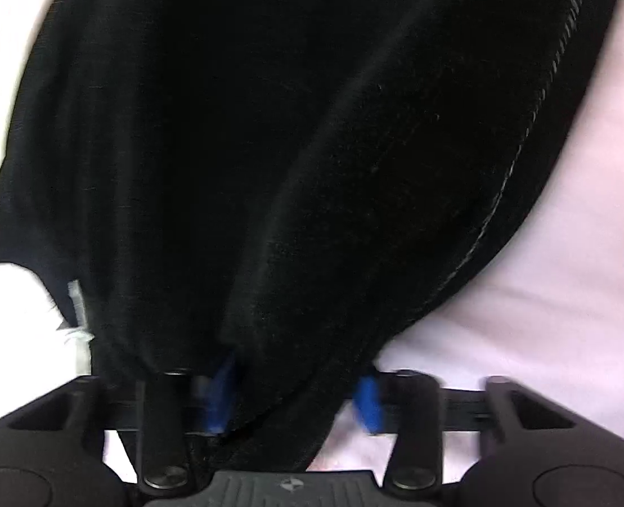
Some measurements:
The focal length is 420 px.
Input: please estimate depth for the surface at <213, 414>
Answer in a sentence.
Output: The surface at <213, 414> sits about 0.092 metres away.
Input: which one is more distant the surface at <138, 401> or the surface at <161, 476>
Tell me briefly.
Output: The surface at <138, 401>.
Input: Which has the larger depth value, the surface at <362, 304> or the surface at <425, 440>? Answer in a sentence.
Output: That would be the surface at <362, 304>.
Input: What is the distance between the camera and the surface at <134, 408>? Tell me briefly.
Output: 0.083 metres, roughly.
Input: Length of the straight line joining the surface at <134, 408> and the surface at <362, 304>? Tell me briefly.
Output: Estimated: 0.070 metres.
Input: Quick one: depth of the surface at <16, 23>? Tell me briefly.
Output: 0.298 metres from the camera.
